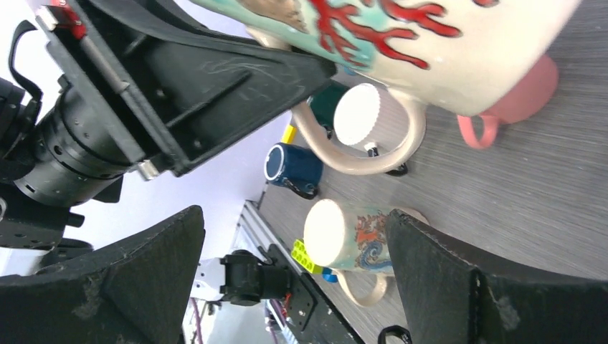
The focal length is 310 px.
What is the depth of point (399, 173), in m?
0.43
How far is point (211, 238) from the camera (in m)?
0.86
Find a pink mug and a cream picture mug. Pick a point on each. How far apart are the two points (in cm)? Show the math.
Pink mug: pixel (528, 96), depth: about 29.8 cm
Cream picture mug: pixel (450, 50), depth: about 9.7 cm
Gap in the image plane: about 17.8 cm
Depth gap = 29.8 - 9.7 = 20.1 cm
Total distance = sqrt(gap in the image plane^2 + depth gap^2) = sqrt(17.8^2 + 20.1^2) = 26.8 cm
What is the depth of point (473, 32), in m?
0.09
